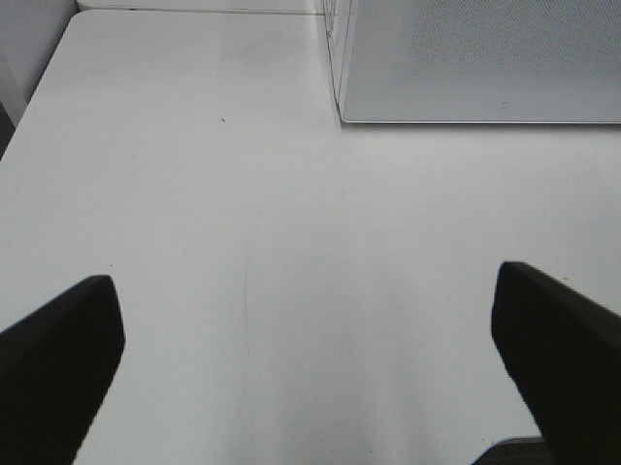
**Please identify which of the spot at pixel (521, 290) and the spot at pixel (119, 293) is nearest the camera.**
The spot at pixel (521, 290)

**I wonder if the spot at pixel (487, 38) is further away from the camera than the spot at pixel (90, 90). Write 1 for yes and 0 for no.**
0

**Between the spot at pixel (30, 173) and the spot at pixel (201, 91), which is further from where the shot was taken?**
The spot at pixel (201, 91)

**How far is the spot at pixel (90, 90) from the spot at pixel (487, 38)?**
17.4 in

**Let me check the distance from the spot at pixel (30, 173) to the spot at pixel (119, 293).**
7.0 in

